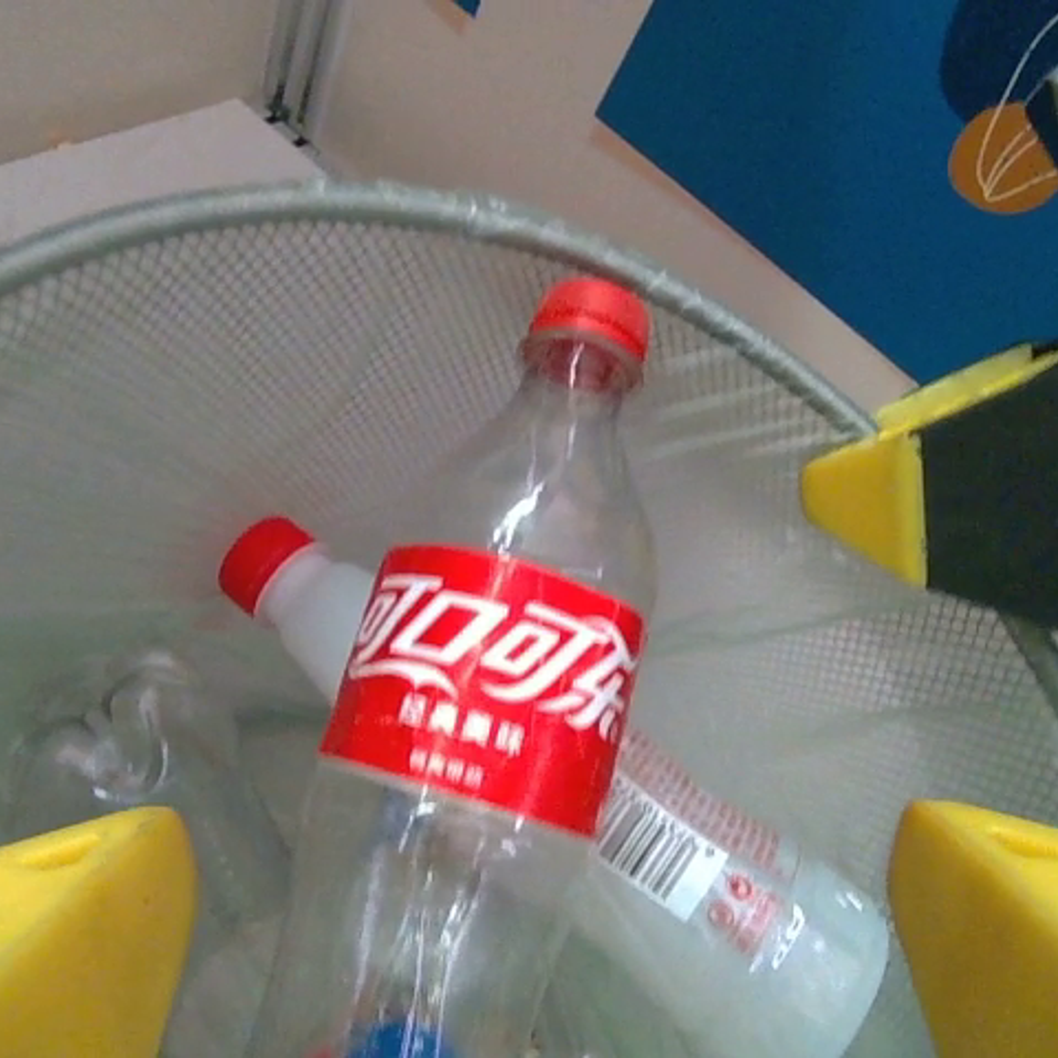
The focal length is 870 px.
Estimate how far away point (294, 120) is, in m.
0.70
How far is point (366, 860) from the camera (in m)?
0.17
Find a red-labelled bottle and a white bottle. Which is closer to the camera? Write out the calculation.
Red-labelled bottle: pixel (468, 750), depth ~ 16.5 cm
White bottle: pixel (748, 937), depth ~ 20.4 cm
Compare the depths: 16.5 < 20.4
Closer: red-labelled bottle
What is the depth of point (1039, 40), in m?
0.45
